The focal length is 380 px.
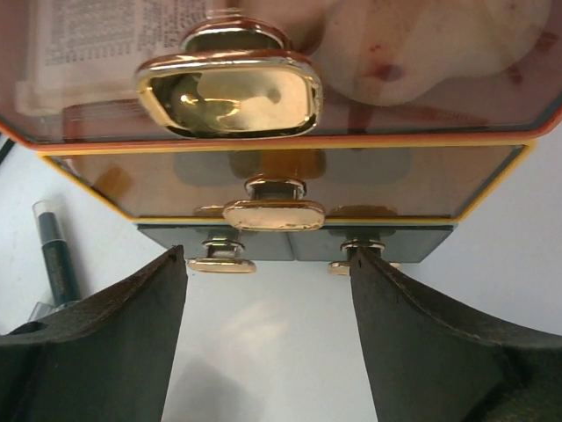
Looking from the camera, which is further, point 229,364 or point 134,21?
point 229,364

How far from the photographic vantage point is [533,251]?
239 mm

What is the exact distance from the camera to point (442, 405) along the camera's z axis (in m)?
0.072

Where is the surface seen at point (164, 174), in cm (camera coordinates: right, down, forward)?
(-4.3, -1.3, 13.9)

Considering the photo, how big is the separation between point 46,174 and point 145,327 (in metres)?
0.263

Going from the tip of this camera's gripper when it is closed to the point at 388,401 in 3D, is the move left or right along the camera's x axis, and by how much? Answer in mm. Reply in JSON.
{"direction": "right", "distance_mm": 34}

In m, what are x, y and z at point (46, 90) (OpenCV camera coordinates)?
(-0.062, -0.032, 0.098)

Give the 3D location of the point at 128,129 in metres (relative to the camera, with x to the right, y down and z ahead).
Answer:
(-0.046, -0.025, 0.114)

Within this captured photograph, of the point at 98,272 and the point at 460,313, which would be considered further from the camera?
the point at 98,272

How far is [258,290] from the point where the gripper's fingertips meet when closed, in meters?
0.105

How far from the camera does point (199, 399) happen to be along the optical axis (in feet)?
0.747

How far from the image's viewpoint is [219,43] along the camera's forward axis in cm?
7.7

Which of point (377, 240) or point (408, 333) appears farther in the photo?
point (377, 240)

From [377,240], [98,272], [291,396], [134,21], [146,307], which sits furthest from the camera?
[98,272]

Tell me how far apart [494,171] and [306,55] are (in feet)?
0.267

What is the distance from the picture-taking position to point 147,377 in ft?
0.328

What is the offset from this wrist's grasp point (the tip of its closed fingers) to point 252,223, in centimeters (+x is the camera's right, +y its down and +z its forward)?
(-0.7, -1.2, 0.7)

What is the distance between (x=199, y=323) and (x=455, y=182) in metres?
0.179

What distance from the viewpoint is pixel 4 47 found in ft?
0.278

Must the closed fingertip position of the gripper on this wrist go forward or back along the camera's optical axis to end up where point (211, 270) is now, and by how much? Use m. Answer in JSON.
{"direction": "forward", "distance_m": 0.071}

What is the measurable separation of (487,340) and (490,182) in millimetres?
86

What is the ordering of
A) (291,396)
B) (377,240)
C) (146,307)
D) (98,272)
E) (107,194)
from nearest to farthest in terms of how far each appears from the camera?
(146,307) → (107,194) → (377,240) → (291,396) → (98,272)

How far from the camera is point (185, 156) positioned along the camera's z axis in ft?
0.415

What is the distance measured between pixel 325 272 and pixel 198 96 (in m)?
0.187

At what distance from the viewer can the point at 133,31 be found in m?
0.080

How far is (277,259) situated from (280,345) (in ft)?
0.172

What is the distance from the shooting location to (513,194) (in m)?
0.254
